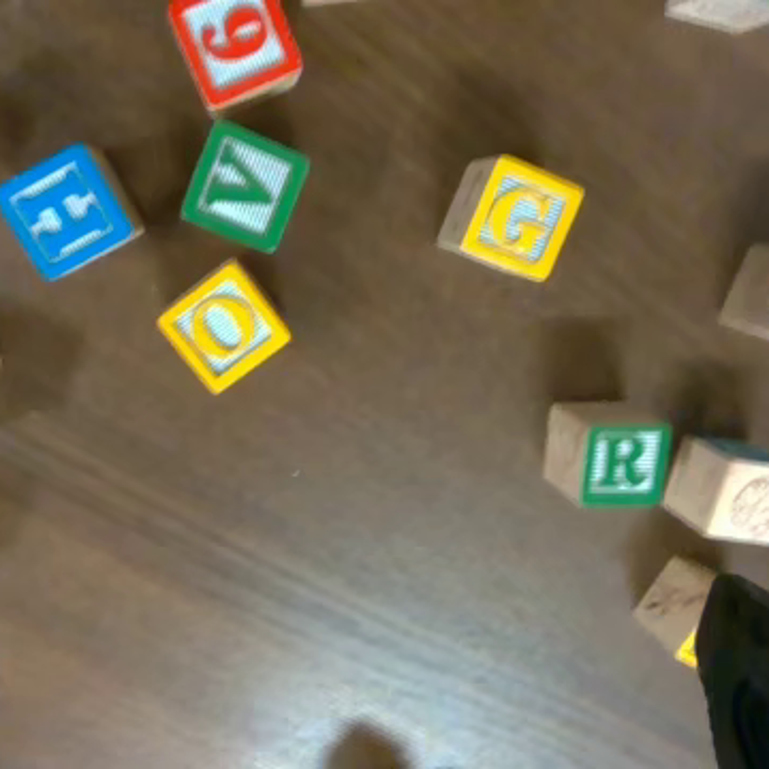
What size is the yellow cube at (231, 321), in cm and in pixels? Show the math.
Physical size: about 3.0 cm
Edges: (184, 357), (263, 298)
Size in pixels = sqrt((263 - 184)^2 + (357 - 298)^2) = 99 px
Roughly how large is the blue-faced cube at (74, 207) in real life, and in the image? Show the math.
Physical size: about 3.3 cm
Edges: (19, 239), (117, 183)
Size in pixels = sqrt((117 - 19)^2 + (239 - 183)^2) = 113 px
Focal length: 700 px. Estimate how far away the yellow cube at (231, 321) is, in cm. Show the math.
Depth = focal length * physical size / size in pixels = 700 * 3.0 / 99 = 21.2 cm
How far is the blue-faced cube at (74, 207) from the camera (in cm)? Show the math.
Depth = focal length * physical size / size in pixels = 700 * 3.3 / 113 = 20.4 cm
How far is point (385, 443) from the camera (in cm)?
26.2
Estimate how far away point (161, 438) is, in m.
0.253
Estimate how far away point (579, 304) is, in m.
0.256
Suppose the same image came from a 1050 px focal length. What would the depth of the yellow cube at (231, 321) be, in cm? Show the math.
Depth = focal length * physical size / size in pixels = 1050 * 3.0 / 99 = 31.8 cm
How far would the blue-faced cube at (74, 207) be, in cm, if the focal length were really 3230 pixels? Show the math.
Depth = focal length * physical size / size in pixels = 3230 * 3.3 / 113 = 94.3 cm
